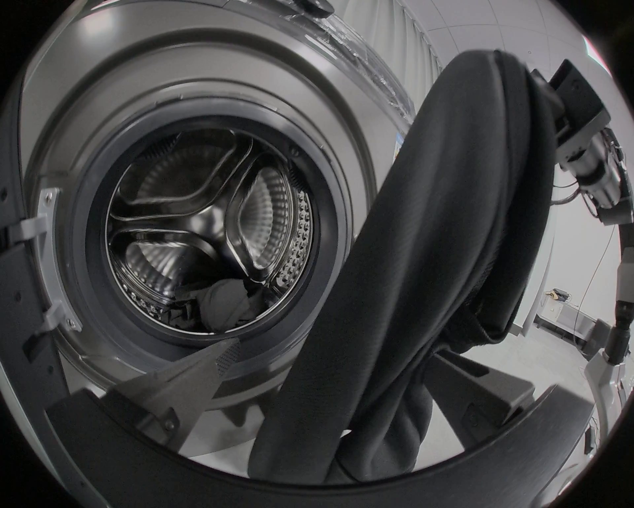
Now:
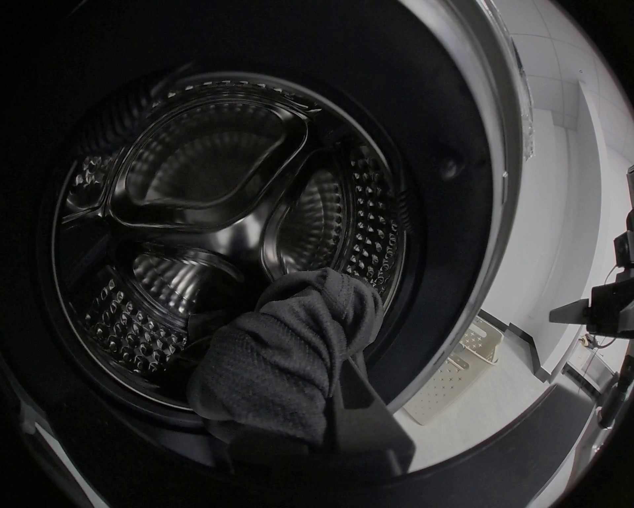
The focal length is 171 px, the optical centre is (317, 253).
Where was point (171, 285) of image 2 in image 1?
[156, 267]
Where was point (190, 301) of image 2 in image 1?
[172, 280]
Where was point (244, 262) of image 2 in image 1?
[213, 240]
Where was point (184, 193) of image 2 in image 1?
[165, 192]
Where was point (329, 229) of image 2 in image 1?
[277, 213]
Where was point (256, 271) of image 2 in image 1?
[222, 248]
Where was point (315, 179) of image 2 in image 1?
[262, 173]
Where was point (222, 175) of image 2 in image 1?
[192, 177]
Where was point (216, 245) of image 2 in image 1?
[191, 229]
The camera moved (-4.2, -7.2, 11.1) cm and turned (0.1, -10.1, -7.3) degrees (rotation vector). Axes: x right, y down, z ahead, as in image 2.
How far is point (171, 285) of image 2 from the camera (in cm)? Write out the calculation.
In image 1: (156, 267)
Lens distortion: too large to triangulate
Depth ≈ 26.9 cm
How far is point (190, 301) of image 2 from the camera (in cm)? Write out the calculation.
In image 1: (172, 280)
Lens distortion: too large to triangulate
Depth ≈ 29.6 cm
